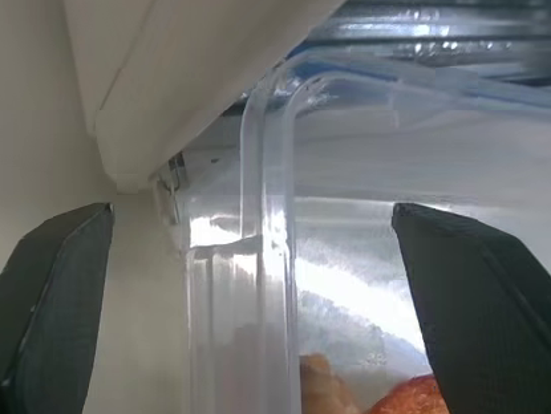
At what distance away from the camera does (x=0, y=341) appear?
0.06 meters

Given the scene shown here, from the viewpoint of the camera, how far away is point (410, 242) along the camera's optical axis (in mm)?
102

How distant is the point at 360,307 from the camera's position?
183 mm

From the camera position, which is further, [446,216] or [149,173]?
[149,173]

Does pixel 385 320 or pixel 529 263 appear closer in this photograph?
pixel 529 263

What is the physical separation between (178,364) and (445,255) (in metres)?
0.10

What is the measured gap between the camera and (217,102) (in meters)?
0.09

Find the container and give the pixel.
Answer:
(396, 293)

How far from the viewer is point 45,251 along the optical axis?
0.235 feet

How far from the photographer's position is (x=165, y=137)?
0.11m

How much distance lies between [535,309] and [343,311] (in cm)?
11.5

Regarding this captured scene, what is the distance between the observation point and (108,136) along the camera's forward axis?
13.3 centimetres

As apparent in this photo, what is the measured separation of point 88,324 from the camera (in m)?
0.08

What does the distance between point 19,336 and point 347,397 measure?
11.0 centimetres

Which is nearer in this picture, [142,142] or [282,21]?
[282,21]

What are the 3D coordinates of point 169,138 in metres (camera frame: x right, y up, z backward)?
(-0.022, 0.014, -0.109)

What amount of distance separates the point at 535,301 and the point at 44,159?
13.4cm

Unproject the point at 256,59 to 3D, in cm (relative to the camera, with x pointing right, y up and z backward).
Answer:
(-0.3, 2.3, -7.9)
